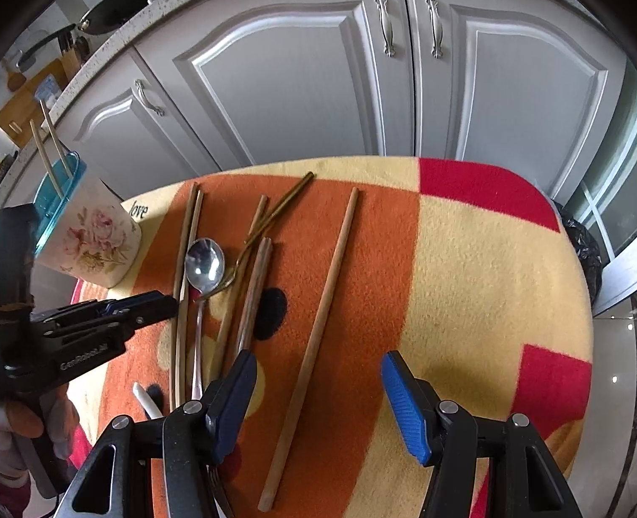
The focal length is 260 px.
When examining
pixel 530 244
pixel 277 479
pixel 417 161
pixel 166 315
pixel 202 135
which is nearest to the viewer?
pixel 277 479

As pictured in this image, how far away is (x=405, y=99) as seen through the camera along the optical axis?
369mm

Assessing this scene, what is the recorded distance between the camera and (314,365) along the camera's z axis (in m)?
0.147

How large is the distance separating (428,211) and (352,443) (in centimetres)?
16.4

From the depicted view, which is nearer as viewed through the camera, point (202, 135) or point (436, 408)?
point (436, 408)

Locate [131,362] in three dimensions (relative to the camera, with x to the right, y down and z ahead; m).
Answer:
(-0.175, 0.090, 0.181)

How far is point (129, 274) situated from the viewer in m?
0.235

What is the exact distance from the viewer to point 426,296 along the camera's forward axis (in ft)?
0.495

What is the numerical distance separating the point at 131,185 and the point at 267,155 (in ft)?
1.568

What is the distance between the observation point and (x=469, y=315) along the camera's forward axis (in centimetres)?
13.8

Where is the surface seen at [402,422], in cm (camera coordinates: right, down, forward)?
(3.3, 6.2, 8.2)

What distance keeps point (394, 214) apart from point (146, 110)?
558 millimetres

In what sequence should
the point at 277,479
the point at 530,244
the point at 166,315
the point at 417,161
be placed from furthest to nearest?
the point at 417,161 > the point at 166,315 > the point at 530,244 > the point at 277,479

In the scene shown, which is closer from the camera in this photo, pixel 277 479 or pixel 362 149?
pixel 277 479

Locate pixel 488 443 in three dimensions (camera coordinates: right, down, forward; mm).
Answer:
(57, 58, 55)

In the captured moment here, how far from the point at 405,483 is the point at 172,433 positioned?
0.128 metres

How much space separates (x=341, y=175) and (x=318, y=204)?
0.036 metres

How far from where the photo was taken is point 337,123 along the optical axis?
1.449 feet

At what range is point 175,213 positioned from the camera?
255 mm

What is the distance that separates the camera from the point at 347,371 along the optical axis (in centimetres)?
14.1

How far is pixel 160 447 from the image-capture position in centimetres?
5.4

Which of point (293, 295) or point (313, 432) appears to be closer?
point (313, 432)

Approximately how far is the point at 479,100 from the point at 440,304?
40.7cm
